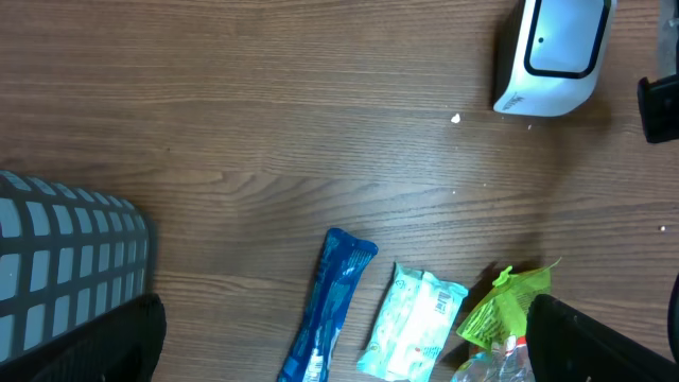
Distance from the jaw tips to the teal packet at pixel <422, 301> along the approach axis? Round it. 8 in from the fingertips.
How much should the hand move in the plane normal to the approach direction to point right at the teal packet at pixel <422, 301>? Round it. It's 3 in right and 8 in down in the gripper's frame.
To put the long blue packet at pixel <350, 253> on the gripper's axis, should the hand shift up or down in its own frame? It's down.
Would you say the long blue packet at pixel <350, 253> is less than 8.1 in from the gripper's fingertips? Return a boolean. False
